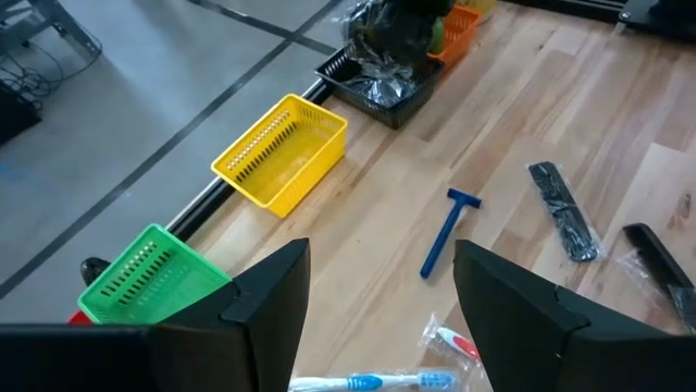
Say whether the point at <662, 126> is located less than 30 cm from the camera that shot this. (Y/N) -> N
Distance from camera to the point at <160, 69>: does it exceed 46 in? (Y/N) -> Y
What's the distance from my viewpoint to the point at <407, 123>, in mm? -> About 498 mm.
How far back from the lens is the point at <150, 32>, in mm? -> I'd say 2534 mm.
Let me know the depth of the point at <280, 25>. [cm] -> Roughly 225.8 cm from the viewpoint.
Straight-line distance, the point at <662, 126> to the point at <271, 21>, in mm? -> About 2357 mm.
